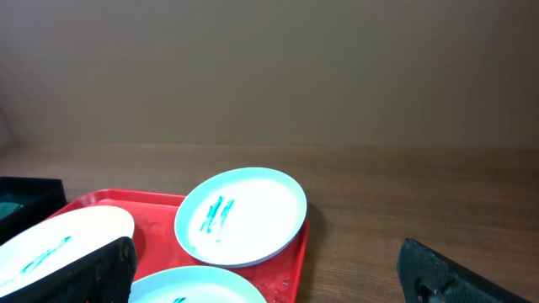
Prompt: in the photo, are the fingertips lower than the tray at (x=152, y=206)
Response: yes

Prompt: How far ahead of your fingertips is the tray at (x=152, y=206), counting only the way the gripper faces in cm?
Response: 30.4 centimetres

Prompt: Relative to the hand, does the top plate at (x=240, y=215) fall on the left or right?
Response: left

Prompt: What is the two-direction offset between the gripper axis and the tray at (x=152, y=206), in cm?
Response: left: 19.4 centimetres, down: 20.5 centimetres

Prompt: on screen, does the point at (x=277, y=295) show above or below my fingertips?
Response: below

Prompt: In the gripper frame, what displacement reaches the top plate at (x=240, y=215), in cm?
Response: left: 4.0 centimetres, down: 17.8 centimetres, forward: 24.7 centimetres

